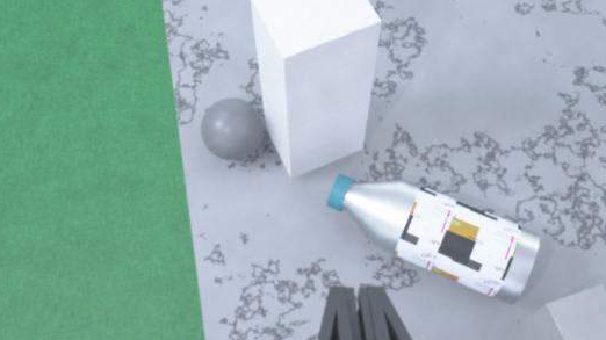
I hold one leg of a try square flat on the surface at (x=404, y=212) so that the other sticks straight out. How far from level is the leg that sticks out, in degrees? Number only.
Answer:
76
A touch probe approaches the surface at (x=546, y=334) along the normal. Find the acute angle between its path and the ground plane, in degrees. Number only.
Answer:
0
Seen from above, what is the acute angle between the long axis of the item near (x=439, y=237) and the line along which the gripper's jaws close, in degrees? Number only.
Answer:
25
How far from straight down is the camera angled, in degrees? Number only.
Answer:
25
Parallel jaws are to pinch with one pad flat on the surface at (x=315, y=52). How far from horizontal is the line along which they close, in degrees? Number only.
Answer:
1
